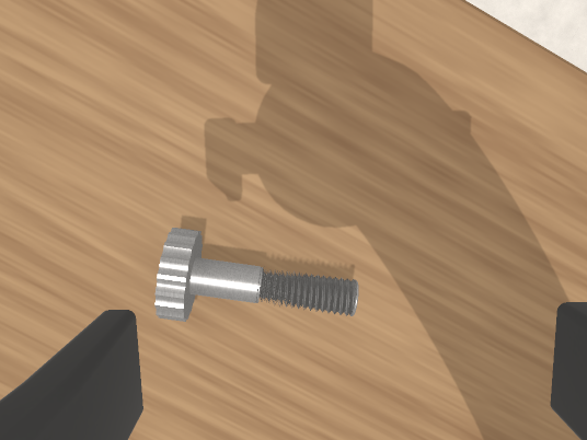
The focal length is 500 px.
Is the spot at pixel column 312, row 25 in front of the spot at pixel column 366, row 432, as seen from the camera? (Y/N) Y
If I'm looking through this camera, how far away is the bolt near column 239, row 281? Around 25.4 cm.
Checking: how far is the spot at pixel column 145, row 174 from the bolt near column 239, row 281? Estimated: 8.2 cm.
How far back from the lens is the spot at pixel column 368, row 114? The spot at pixel column 368, row 114 sits about 27.1 cm away.
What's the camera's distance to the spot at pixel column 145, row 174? It's 27.5 cm away.
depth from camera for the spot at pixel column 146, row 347 29.5 cm.
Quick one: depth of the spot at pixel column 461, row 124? 27.3 cm or so.
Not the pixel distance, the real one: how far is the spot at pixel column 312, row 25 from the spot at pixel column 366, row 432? I'd say 23.9 cm.
